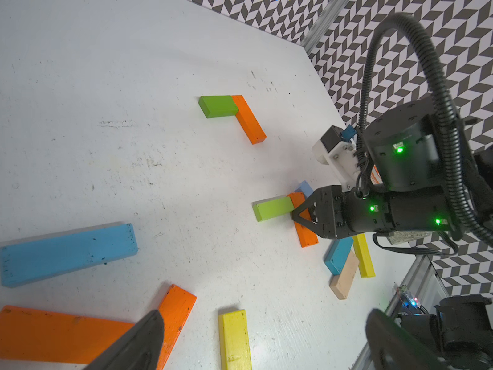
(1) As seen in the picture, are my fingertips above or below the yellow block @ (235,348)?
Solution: In the picture, the fingertips are above the yellow block @ (235,348).
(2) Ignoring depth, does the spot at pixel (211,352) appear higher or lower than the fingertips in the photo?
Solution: In the photo, the spot at pixel (211,352) appears lower than the fingertips.
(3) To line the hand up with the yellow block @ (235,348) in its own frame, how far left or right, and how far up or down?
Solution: To center the yellow block @ (235,348) on the tool axis, the gripper moves 0.9 inches left and 5.7 inches down.
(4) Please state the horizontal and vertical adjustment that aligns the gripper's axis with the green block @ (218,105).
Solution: To line the gripper up with the green block @ (218,105) in its own frame, it should move 2.4 inches left and 2.3 inches up.
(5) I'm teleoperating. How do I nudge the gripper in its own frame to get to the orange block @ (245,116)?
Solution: The TCP reaches the orange block @ (245,116) after a tool-frame translation of 0.7 inches left, 1.6 inches up and 13.2 inches forward.
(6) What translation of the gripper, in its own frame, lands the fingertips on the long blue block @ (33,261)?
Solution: It's 7.0 inches left, 1.1 inches down and 2.5 inches forward in the gripper's frame.
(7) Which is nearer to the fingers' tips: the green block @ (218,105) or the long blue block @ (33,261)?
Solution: Looks like the long blue block.
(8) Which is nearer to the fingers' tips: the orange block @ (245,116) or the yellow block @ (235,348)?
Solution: Looks like the yellow block.
